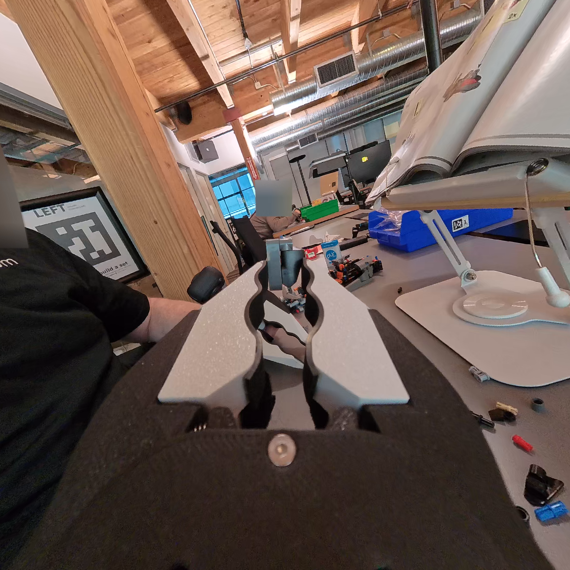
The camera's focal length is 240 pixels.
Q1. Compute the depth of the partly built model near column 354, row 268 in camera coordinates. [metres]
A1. 0.536

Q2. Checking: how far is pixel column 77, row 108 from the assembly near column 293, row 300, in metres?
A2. 0.769

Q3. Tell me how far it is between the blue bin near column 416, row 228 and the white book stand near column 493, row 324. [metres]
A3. 0.360

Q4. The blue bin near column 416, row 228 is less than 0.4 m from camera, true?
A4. no

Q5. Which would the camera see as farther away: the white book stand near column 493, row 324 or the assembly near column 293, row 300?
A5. assembly

